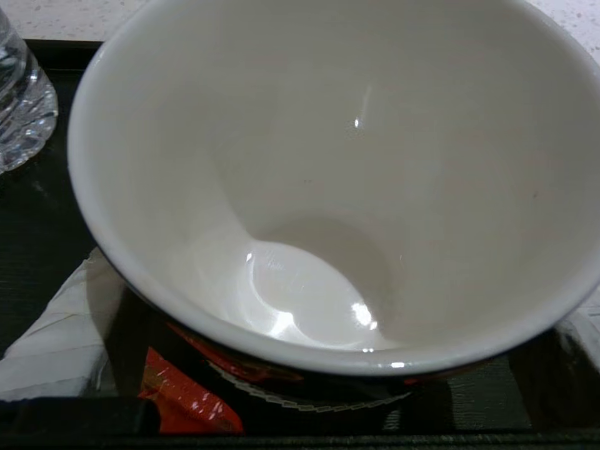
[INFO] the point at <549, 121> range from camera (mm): 82
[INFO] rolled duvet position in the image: Not in frame.
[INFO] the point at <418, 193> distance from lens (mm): 120
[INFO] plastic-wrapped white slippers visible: False.
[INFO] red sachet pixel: <184, 400>
